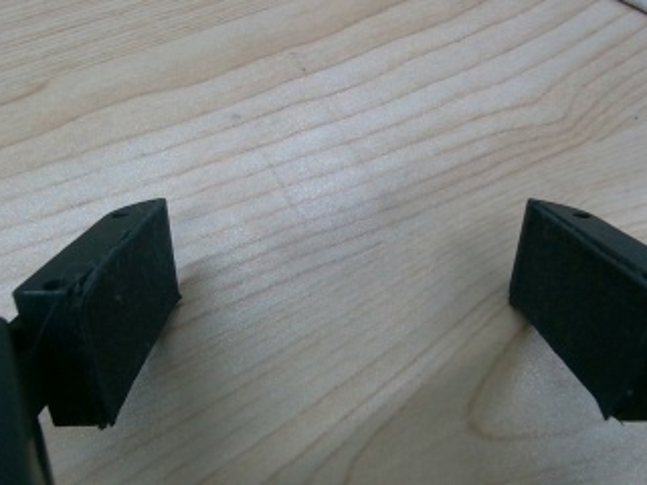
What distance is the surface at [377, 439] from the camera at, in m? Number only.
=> 0.087
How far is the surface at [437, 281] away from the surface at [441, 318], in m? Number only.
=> 0.008
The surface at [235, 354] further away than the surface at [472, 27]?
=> nope
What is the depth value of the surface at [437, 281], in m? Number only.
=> 0.101
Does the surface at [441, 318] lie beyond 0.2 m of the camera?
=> nope
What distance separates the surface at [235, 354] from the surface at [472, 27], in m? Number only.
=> 0.119
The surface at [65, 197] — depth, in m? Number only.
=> 0.106
